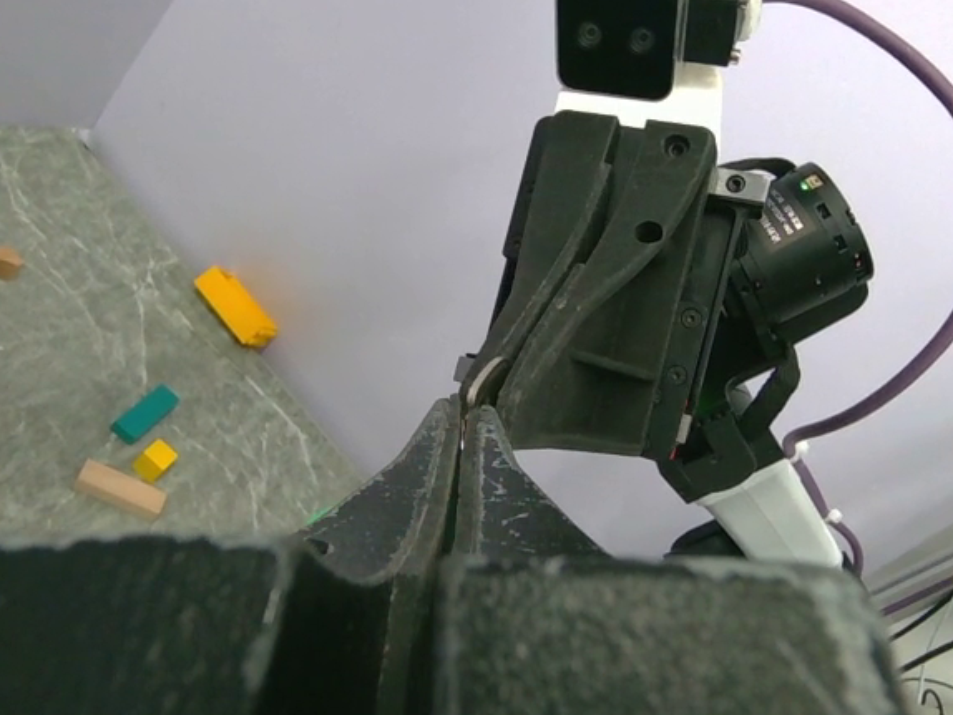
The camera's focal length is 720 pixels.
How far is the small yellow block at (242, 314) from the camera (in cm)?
86.6
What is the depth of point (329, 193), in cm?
84.2
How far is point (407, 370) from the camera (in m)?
0.867
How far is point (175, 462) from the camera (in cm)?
67.6
